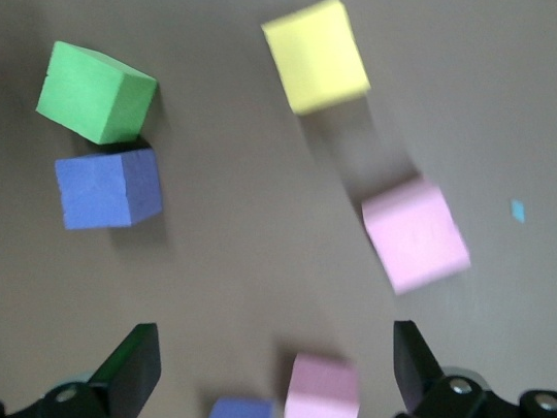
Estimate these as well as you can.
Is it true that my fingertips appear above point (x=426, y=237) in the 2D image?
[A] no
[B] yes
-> A
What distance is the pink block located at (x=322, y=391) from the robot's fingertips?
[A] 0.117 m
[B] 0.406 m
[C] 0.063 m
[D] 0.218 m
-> D
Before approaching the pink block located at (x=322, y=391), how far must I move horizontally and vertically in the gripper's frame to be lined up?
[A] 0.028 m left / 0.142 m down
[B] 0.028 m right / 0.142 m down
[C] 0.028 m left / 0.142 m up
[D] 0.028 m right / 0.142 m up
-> B
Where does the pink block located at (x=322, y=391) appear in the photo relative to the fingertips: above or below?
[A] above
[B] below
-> B
